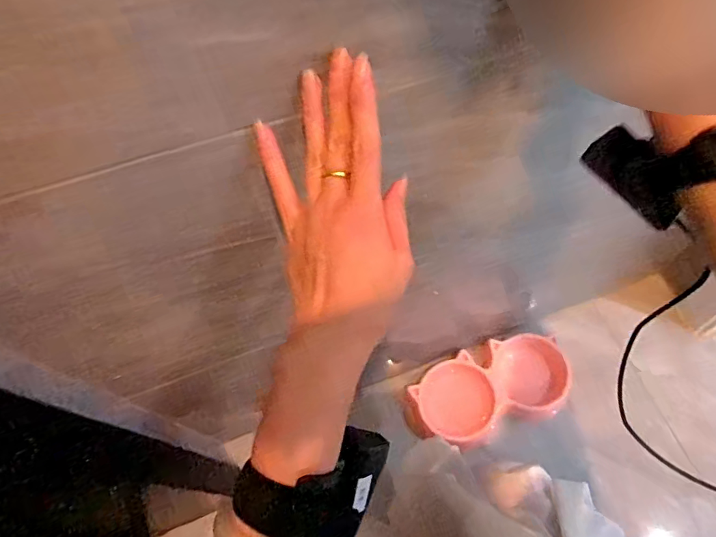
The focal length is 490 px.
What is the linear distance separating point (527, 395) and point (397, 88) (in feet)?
2.061

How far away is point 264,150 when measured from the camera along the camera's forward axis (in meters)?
0.295

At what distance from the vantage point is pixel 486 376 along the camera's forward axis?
76.8 centimetres

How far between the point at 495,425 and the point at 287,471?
571 mm

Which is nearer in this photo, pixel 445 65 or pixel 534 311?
pixel 445 65

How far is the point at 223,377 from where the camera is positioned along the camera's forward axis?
0.590 metres

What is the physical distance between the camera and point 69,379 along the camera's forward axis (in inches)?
17.90

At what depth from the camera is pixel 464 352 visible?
2.590 ft

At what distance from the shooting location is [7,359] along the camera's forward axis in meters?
0.403

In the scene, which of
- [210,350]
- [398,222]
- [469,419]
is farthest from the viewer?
[469,419]

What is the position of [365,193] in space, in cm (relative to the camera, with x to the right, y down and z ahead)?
(0.5, -4.1, 27.1)

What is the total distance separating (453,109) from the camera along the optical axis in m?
0.339

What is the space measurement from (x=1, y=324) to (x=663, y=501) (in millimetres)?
868

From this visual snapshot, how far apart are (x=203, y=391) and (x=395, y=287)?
0.372m

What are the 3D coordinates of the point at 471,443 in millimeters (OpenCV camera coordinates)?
(180, 274, 745)

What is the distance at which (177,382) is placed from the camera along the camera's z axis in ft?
1.811

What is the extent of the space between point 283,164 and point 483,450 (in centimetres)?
61.2

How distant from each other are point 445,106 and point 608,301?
0.639m

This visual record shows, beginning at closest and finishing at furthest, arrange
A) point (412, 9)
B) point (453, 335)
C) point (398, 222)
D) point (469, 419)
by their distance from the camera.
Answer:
point (412, 9)
point (398, 222)
point (469, 419)
point (453, 335)

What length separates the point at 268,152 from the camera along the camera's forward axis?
0.964ft

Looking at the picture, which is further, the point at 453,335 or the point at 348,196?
the point at 453,335

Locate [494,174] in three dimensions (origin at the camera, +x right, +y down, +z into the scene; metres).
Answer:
(0.123, -0.084, 0.426)

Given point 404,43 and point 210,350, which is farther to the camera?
point 210,350
